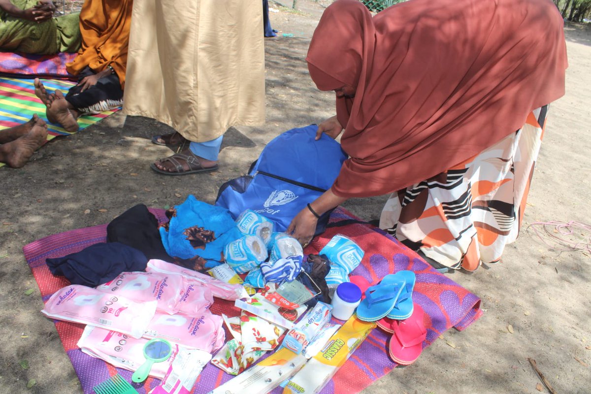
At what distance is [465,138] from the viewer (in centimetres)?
229

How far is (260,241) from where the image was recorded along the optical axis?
7.75ft

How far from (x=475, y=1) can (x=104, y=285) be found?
7.10 ft

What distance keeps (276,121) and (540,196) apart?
2391 millimetres

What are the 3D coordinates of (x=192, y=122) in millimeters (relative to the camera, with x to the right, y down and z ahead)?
(-682, -495, 2980)

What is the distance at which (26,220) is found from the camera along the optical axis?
2518 mm

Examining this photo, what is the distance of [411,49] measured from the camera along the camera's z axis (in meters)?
2.07

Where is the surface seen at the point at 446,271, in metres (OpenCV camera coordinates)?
(0.90, 0.45, 2.68)

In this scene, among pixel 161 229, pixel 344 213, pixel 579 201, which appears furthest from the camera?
pixel 579 201

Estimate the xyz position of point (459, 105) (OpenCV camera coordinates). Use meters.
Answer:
(0.81, -0.46, 2.23)

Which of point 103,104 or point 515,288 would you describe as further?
point 103,104

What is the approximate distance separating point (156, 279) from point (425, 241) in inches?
61.3

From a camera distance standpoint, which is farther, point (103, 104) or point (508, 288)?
point (103, 104)

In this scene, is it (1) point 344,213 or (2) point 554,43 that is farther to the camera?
(1) point 344,213

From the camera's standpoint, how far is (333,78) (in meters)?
2.15

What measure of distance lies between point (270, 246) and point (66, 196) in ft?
4.46

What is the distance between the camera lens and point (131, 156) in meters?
3.30

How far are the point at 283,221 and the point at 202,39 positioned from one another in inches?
48.9

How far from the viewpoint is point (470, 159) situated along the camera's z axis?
2.40 m

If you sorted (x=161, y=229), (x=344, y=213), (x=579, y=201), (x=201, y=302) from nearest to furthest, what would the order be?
(x=201, y=302) < (x=161, y=229) < (x=344, y=213) < (x=579, y=201)

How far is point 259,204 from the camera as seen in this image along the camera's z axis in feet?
8.68

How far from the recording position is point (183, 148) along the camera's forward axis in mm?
3500

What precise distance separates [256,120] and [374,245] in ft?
4.37
